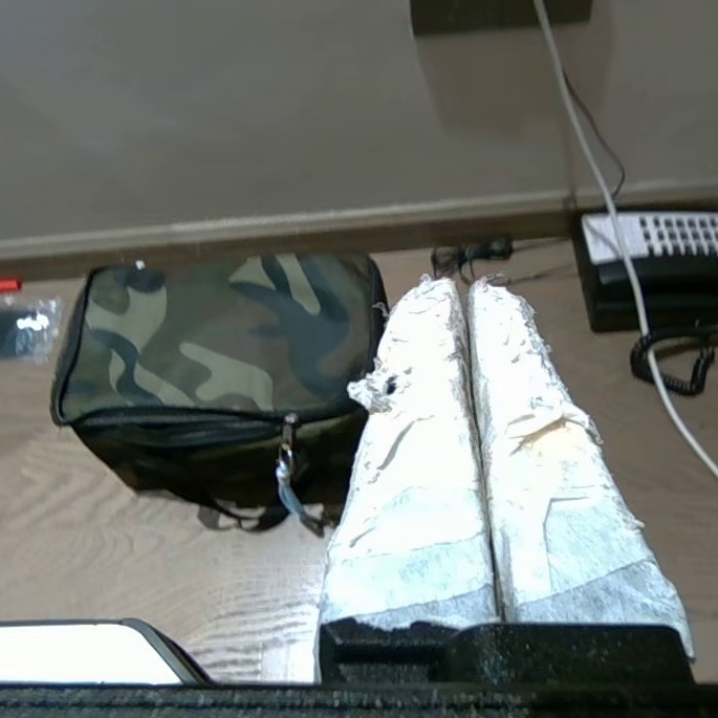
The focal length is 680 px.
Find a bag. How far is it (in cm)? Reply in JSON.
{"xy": [217, 349], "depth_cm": 65.1}
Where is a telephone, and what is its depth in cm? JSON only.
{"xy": [706, 284], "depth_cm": 77.7}
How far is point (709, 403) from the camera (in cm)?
76.4
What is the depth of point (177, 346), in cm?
65.6
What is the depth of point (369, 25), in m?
0.655
